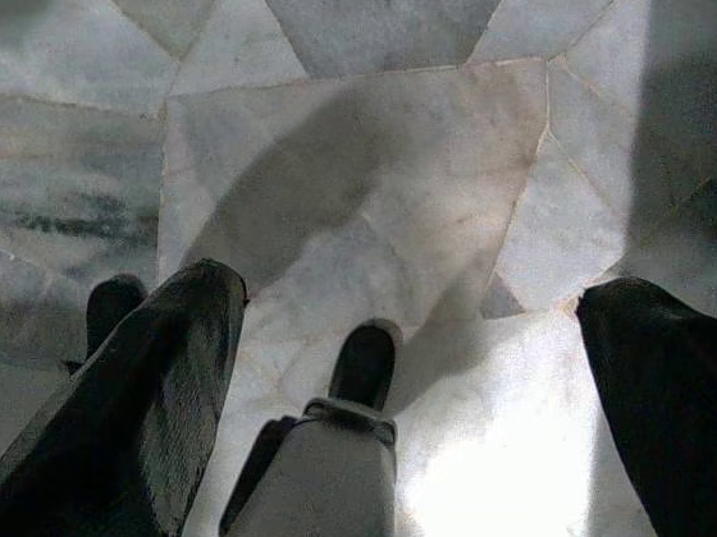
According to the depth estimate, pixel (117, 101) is 63.9 cm from the camera.
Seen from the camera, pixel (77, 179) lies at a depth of 63.9 cm.
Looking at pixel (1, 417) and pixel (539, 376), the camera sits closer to pixel (1, 417).
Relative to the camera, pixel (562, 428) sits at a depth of 62.9 cm.
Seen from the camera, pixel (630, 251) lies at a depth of 62.7 cm.
